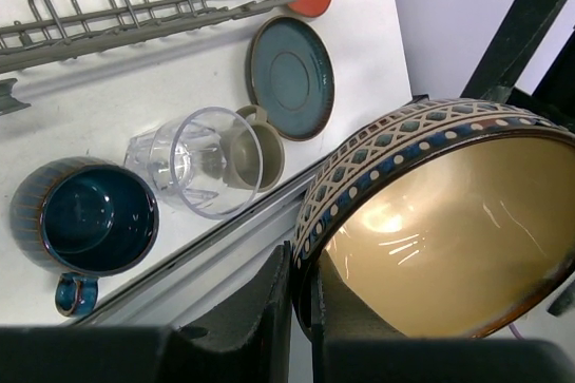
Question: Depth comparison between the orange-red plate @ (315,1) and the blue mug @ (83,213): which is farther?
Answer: The orange-red plate, I'd say.

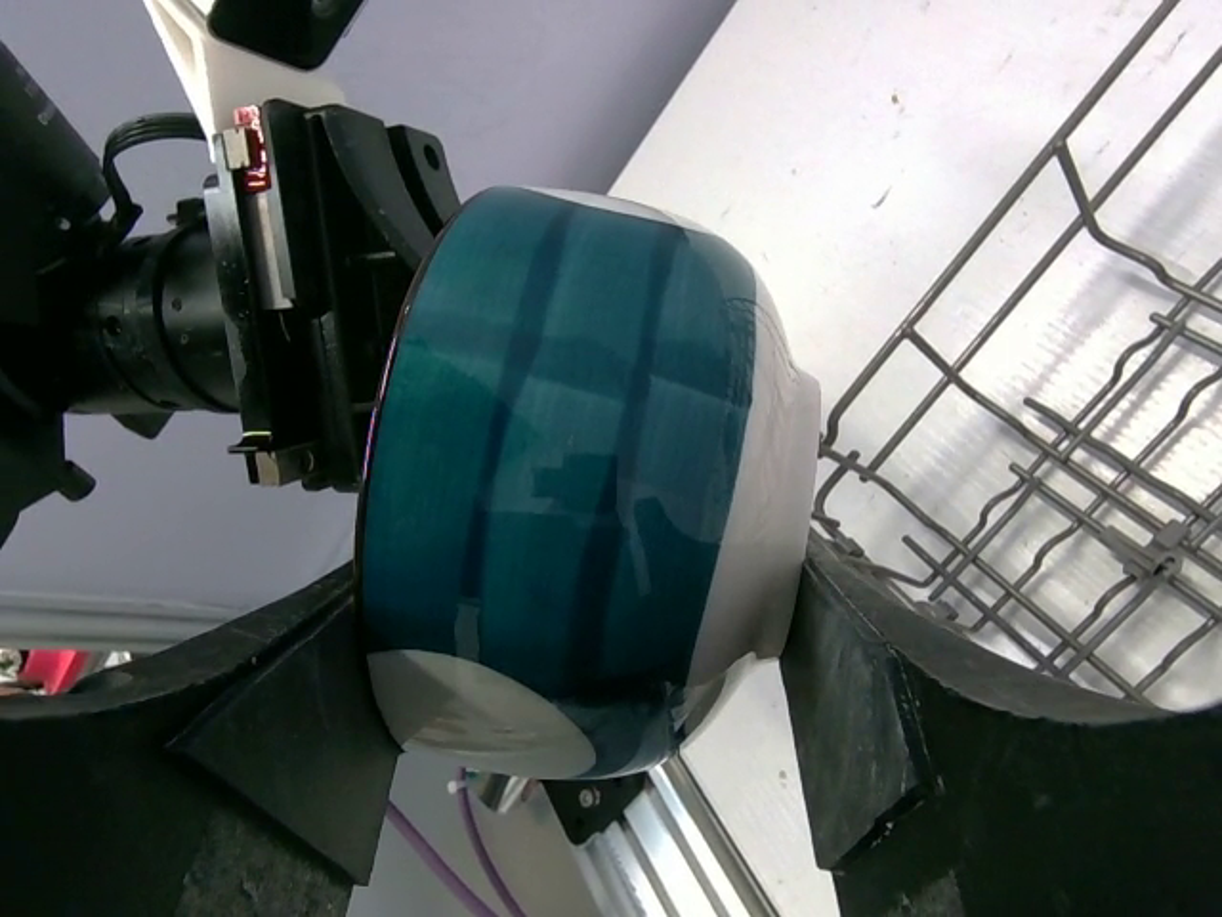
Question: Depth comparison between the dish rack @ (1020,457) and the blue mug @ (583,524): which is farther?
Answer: The dish rack, I'd say.

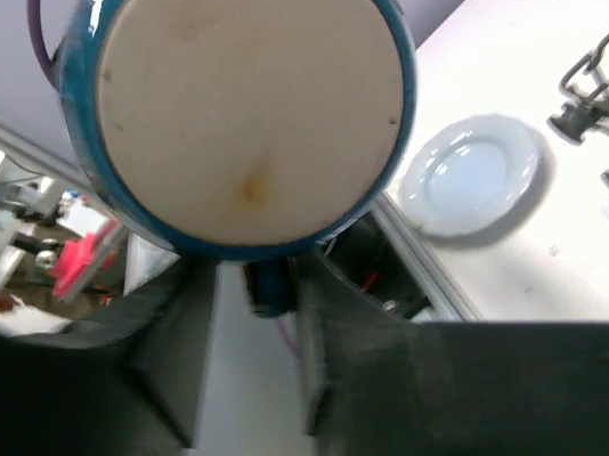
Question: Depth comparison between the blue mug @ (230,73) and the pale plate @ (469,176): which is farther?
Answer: The pale plate, I'd say.

